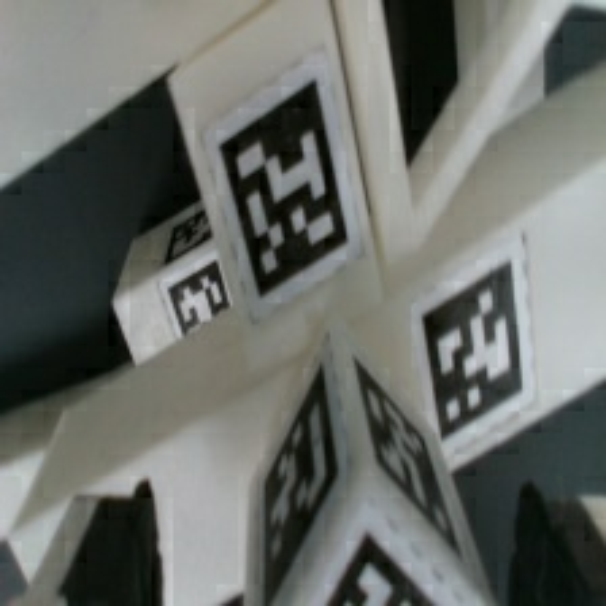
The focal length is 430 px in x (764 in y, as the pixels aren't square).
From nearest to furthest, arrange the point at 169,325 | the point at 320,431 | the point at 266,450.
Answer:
the point at 320,431, the point at 266,450, the point at 169,325

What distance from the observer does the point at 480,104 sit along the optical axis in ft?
0.314

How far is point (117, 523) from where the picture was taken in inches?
2.83

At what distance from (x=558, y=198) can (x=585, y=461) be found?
0.599 ft

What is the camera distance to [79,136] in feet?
0.584

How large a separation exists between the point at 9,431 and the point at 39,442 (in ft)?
0.081

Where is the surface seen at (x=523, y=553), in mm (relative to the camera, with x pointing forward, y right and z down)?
(78, 39, 26)

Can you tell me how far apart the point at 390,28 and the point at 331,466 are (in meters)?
0.132

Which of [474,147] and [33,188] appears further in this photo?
[33,188]

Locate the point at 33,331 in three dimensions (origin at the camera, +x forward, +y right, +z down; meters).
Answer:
(0.198, -0.126, 0.009)

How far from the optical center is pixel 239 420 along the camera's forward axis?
98 millimetres

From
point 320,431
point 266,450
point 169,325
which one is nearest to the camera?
point 320,431

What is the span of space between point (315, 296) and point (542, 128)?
0.208 feet

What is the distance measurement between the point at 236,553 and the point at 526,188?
0.084 metres

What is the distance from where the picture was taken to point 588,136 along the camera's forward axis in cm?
10.0

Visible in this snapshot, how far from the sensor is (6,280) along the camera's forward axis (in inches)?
7.52

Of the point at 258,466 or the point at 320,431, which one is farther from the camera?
the point at 258,466

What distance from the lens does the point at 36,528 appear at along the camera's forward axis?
0.098 meters

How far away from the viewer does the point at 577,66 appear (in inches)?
7.25

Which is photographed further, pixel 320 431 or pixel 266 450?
pixel 266 450

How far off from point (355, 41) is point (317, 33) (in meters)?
0.010

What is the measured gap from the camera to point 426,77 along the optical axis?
180 millimetres

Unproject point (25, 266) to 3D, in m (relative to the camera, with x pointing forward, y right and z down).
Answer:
(0.190, -0.125, -0.008)
